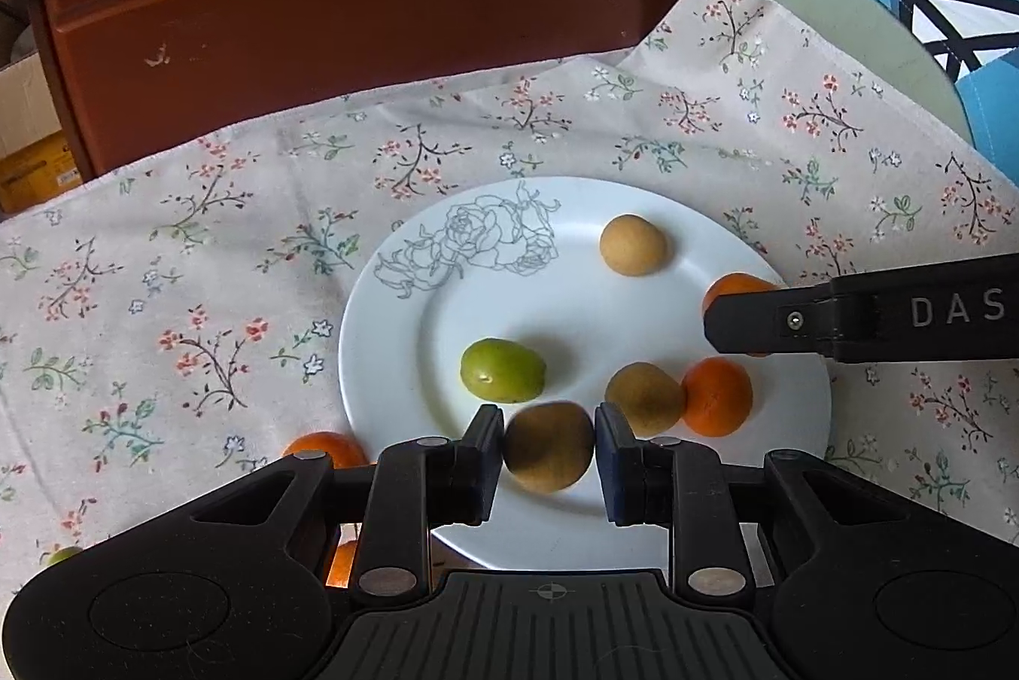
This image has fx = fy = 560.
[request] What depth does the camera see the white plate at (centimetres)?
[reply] It's 21.4 cm away.
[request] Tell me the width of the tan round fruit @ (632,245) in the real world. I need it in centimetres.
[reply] 3.3 cm or so.
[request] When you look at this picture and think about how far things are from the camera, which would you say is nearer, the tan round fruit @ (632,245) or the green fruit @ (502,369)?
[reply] The green fruit is nearer the lens.
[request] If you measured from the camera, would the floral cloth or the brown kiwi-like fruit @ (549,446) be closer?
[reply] Closer: the brown kiwi-like fruit
